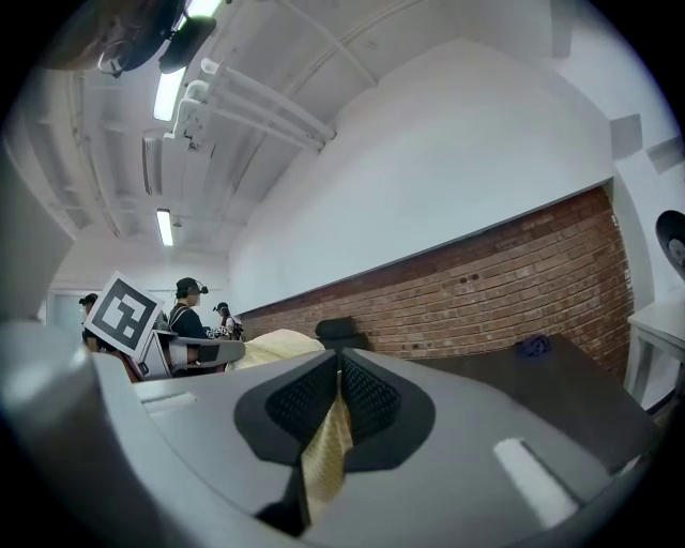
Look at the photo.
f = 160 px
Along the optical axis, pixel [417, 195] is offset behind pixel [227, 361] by 720mm.
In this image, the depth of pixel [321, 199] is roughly 1428mm.
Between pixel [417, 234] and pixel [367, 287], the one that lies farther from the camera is pixel [367, 287].
